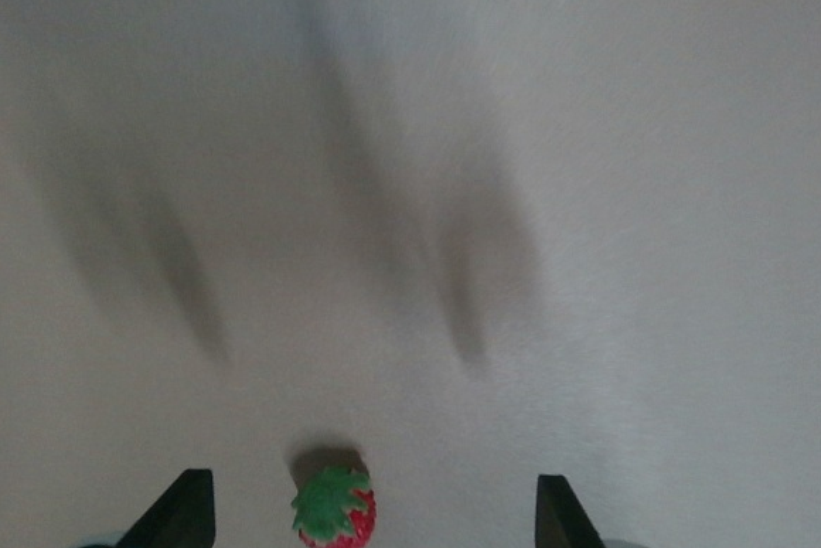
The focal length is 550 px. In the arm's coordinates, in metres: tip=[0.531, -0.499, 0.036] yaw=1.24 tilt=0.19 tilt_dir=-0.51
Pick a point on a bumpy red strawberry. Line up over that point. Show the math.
Bumpy red strawberry: at (336, 504)
Going straight down, the gripper lands at: (387, 429)
Offset right in the image ≈ -0.017 m
Offset up in the image ≈ -0.018 m
Image right, in the arm's axes = (cos(yaw), sin(yaw)) = (cos(1.24), sin(1.24)) = (0.325, 0.946)
Image up, in the arm's axes = (-sin(yaw), cos(yaw)) = (-0.946, 0.325)
Move = offset right · image right + offset up · image up = -0.017 · (0.325, 0.946) + (-0.018) · (-0.946, 0.325) = (0.012, -0.022) m
New position = tip + move = (0.531, -0.499) + (0.012, -0.022) = (0.543, -0.521) m
Distance to move = √(0.012² + (-0.022)²) = 0.025 m
Lined up to begin with (within 0.02 m)? 0.025 ≥ 0.02, so no
